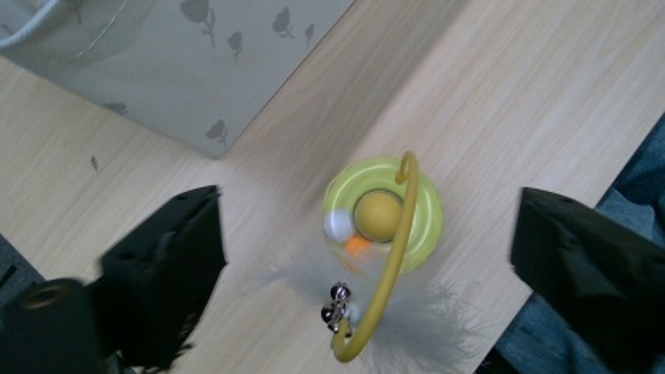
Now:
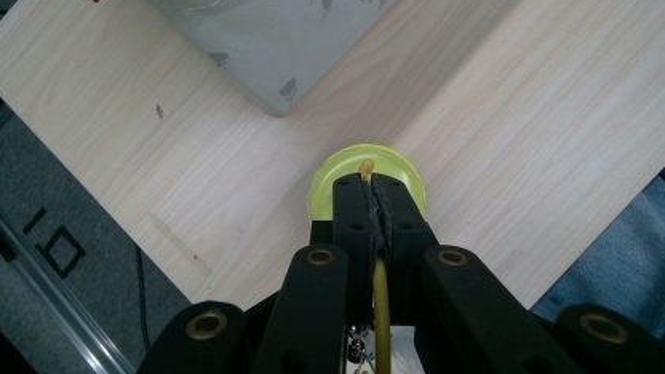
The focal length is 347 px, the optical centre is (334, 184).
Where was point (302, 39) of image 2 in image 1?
[217, 80]
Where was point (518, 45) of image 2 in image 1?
[453, 68]
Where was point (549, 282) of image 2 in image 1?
[511, 313]
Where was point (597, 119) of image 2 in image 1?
[540, 136]
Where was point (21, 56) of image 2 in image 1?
out of view
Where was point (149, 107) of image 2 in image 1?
[83, 159]
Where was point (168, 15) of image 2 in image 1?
[31, 69]
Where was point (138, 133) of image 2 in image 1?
[72, 187]
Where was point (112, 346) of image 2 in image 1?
out of view
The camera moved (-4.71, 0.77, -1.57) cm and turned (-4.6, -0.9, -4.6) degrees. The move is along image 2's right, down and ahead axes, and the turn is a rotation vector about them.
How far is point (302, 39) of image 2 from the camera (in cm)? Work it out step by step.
Same point in image 1: (217, 80)
Lens distortion: small
Without the rotation = (217, 80) rotated by (4.6, 0.9, 4.6) degrees = (230, 40)
Disparity in x = 230 - 302 = -72 px
Pixels from centre = 230 - 334 = -104 px
Depth = (focal length * move right - pixels from centre * move ahead) / disparity = (347 * (-4.71) - (-104) * (-1.57)) / (-72) = (-1634.37 - 163.28) / (-72) = -1797.65 / (-72) = 25.0 cm
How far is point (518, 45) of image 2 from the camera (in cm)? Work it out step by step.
Same point in image 1: (453, 68)
Lens distortion: small
Without the rotation = (453, 68) rotated by (4.6, 0.9, 4.6) degrees = (473, 46)
Disparity in x = 473 - 518 = -45 px
Pixels from centre = 473 - 334 = 139 px
Depth = (focal length * move right - pixels from centre * move ahead) / disparity = (347 * (-4.71) - 139 * (-1.57)) / (-45) = (-1634.37 - (-218.23)) / (-45) = -1416.14 / (-45) = 31.5 cm
